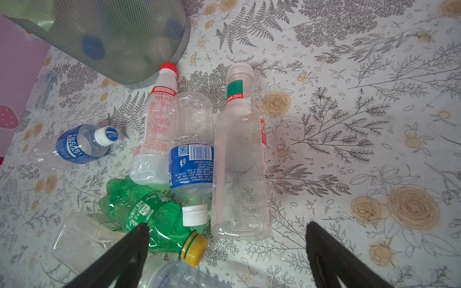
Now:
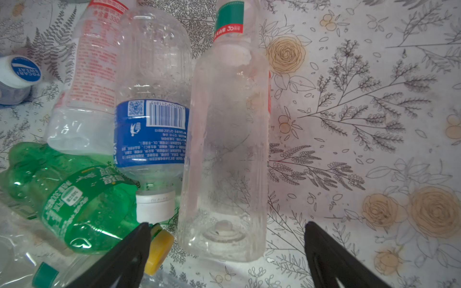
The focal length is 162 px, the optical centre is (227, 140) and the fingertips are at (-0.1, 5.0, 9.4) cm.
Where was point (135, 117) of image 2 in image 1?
[182, 155]
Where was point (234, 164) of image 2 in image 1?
[248, 183]
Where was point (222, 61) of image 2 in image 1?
[232, 115]
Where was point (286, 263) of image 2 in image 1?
[297, 260]
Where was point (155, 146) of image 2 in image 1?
[195, 172]
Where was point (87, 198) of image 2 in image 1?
[153, 210]
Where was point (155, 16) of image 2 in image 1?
[191, 96]
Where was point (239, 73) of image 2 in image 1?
[245, 120]
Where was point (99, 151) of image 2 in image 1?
[159, 180]
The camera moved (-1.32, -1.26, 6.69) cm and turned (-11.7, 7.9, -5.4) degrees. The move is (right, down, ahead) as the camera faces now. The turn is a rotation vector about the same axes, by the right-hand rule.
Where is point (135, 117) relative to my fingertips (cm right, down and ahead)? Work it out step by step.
Match in image 1: (182, 155)
Lens distortion: small
Without the rotation = (182, 155) rotated by (11.7, -7.9, 5.4) degrees = (157, 116)
Shift in x = 157 - 135 = 22 px
Pixels from centre = 157 - 227 = -70 px
Depth = (focal length · move right - pixels from centre · move ahead) / shift = (162 · (-1.32) - (-70) · 6.69) / 22 = (-213.84 - (-468.3)) / 22 = 254.46 / 22 = 11.6 cm
Right of the camera = (x - centre x) · depth / focal length = (135 - 227) · 11.6 / 162 = -6.6 cm
Down from the camera = (y - centre y) · depth / focal length = (117 - 140) · 11.6 / 162 = -1.6 cm
From the fingertips = (right, down, depth) - fingertips = (-6.6, -1.6, 11.6) - (-0.1, 5.0, 9.4) = (-6.5, -6.6, 2.2) cm
Would closing now pinch that exact spot? no
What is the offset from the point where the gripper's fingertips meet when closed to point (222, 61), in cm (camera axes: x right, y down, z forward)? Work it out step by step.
Match in image 1: (232, 115)
Lens distortion: small, but non-square pixels can throw off triangulation
Estimated depth ≈ 11.5 cm
Right of the camera ≈ -0.4 cm
Down from the camera ≈ -5.2 cm
From the fingertips = (right, down, depth) - fingertips = (-0.4, -5.2, 11.5) - (-0.1, 5.0, 9.4) = (-0.3, -10.2, 2.1) cm
Would closing now pinch that exact spot? no
